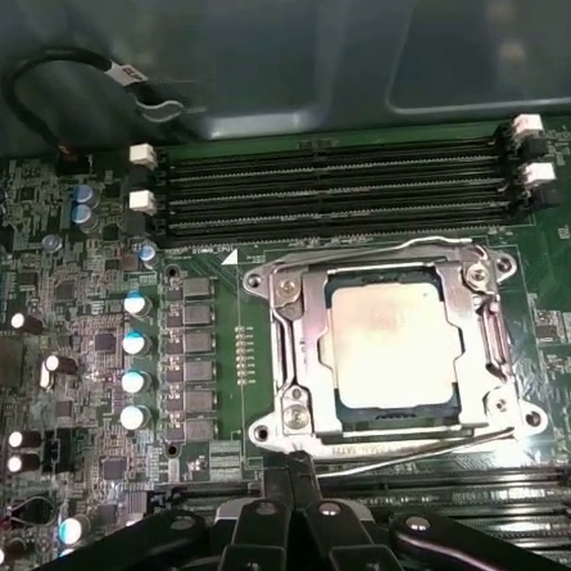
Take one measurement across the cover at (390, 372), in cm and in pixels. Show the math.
True size ≈ 7.3 cm
Opposite edges: (375, 249), (400, 451)
Size in the image = √((400 − 375)² + (451 − 249)²) = 204 px
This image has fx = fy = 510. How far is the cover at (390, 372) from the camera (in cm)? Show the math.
Depth = focal length × true size / size in the image = 510 × 7.3 / 204 = 18.2 cm
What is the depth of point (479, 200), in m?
0.195
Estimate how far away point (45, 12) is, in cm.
14.8
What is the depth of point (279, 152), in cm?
20.5
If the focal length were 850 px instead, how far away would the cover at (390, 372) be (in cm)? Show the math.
Depth = focal length × true size / size in the image = 850 × 7.3 / 204 = 30.4 cm
